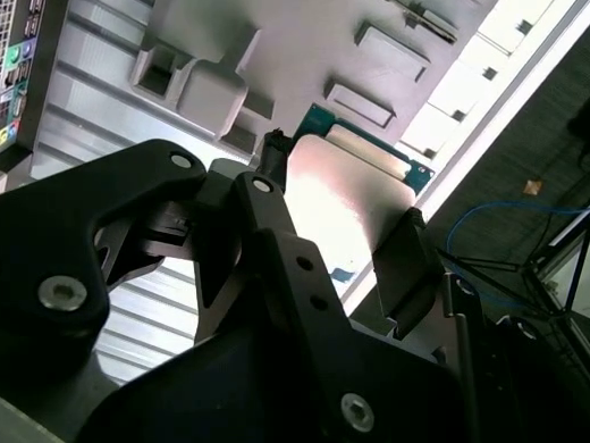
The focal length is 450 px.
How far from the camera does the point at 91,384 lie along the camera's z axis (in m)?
0.066

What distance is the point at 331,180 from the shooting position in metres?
0.153

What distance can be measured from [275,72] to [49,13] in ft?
0.548

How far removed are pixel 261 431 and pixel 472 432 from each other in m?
0.036

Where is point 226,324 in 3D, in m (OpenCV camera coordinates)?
(-0.015, 0.023, 0.099)

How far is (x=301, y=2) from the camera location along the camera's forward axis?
0.324m

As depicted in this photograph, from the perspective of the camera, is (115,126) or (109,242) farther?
(115,126)

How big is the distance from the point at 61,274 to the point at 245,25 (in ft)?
1.002

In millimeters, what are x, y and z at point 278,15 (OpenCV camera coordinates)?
(-12, -151, 329)

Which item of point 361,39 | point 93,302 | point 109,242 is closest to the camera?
point 93,302

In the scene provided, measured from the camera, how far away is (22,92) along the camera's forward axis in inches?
13.53

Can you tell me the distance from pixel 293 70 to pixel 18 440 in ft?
1.071

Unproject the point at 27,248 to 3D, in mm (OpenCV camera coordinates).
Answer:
(-42, 4, 70)

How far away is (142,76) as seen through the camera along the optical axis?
1.065ft

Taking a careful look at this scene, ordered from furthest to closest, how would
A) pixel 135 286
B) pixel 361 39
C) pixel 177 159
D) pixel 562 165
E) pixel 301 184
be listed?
pixel 562 165, pixel 135 286, pixel 361 39, pixel 301 184, pixel 177 159

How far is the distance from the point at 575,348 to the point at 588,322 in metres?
0.476

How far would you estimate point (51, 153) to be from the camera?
1.298ft

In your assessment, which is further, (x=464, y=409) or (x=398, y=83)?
(x=398, y=83)

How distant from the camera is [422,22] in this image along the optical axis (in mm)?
311

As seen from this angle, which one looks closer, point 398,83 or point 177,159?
point 177,159

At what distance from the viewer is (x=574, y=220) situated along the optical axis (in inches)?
44.00

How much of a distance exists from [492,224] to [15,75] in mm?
1361

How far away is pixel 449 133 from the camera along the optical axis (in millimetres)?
383
